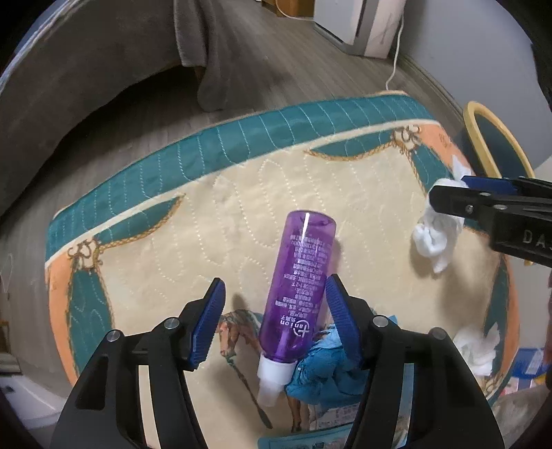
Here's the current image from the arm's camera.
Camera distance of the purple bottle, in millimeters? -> 112
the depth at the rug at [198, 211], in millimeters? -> 150
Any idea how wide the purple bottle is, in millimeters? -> 30
